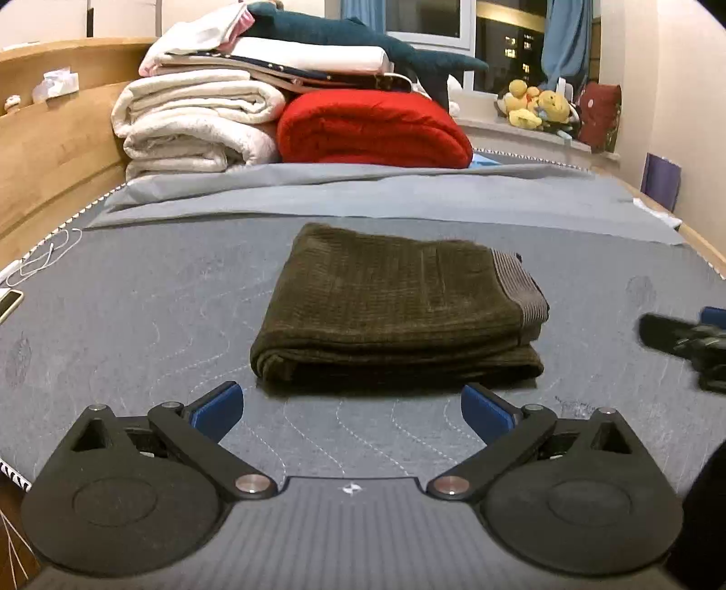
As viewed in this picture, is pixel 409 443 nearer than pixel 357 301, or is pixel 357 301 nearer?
pixel 409 443

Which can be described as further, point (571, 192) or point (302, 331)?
point (571, 192)

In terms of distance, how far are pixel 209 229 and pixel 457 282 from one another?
539 millimetres

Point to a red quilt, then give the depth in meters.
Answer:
(372,129), 0.846 meters

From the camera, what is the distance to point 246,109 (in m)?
0.879

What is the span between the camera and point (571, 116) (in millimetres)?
1301

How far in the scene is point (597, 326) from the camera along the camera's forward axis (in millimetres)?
418

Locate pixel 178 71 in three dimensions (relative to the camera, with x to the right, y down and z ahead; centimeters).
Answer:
(-57.6, -78.4, 82.2)

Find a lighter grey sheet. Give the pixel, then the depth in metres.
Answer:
[363, 194], 0.784 metres

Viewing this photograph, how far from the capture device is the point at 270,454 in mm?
281

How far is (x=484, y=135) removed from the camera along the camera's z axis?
1295 mm

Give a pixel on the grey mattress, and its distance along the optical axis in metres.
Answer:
(135, 309), 0.459 metres

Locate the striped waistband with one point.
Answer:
(521, 290)

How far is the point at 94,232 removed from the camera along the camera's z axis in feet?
2.343

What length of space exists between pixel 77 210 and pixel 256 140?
0.643 meters

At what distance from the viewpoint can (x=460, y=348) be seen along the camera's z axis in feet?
1.051

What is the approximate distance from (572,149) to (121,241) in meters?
1.834

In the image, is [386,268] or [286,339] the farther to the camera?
[386,268]

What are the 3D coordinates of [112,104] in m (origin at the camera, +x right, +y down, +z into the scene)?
(-0.875, -0.747, 0.854)

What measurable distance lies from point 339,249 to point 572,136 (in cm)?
167.8

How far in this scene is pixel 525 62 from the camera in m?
1.743

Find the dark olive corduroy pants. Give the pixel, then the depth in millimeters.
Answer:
[389, 309], 346 millimeters
